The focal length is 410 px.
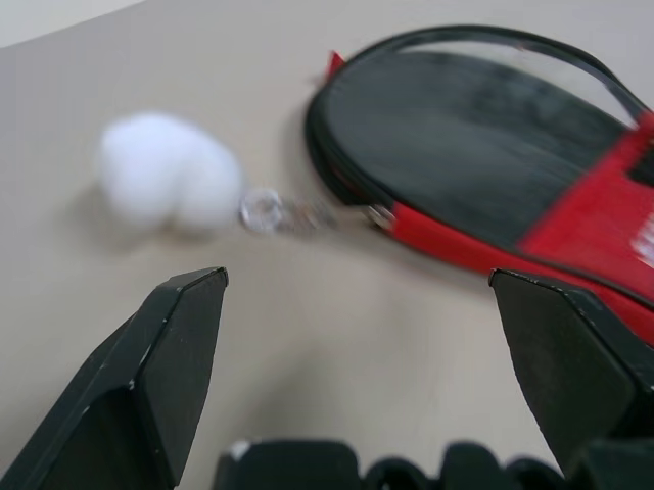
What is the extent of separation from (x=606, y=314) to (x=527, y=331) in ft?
0.060

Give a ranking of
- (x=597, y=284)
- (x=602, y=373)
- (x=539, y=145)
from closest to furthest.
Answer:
(x=602, y=373)
(x=597, y=284)
(x=539, y=145)

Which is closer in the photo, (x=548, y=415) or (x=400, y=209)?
(x=548, y=415)

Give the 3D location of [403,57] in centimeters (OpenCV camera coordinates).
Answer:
(4.4, -11.0, 23.3)

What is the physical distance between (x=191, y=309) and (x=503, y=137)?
18.1 cm

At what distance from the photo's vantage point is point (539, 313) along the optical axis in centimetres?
8.2

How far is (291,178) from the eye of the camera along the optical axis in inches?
7.87

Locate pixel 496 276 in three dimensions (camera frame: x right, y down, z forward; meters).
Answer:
(0.043, 0.008, 0.103)

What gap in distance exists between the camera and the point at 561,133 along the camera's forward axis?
0.208m

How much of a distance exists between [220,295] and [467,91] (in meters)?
0.187

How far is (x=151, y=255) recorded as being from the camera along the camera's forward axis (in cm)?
16.7

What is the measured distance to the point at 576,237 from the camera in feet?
0.546

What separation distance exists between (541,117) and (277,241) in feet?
0.512

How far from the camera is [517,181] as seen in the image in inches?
7.06

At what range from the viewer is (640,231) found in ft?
0.585

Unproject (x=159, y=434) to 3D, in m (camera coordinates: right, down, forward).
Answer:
(-0.026, 0.030, 0.063)

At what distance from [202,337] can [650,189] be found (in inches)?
8.50

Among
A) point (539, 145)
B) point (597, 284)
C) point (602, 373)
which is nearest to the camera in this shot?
point (602, 373)

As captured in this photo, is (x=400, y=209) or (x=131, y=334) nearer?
(x=131, y=334)

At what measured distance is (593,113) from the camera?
0.219 metres

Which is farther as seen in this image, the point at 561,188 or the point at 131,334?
the point at 561,188

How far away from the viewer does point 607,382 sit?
6.2 cm

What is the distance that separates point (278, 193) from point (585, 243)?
0.135m
